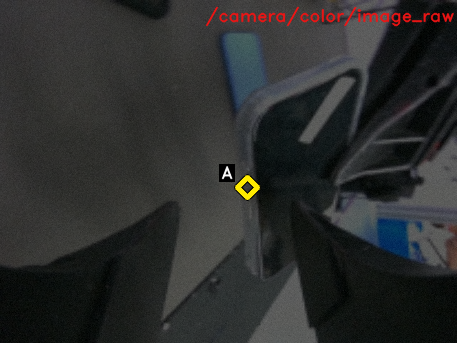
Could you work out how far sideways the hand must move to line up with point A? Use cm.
Probably 0.6cm to the right.
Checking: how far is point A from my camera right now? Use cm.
13.5cm from the camera.
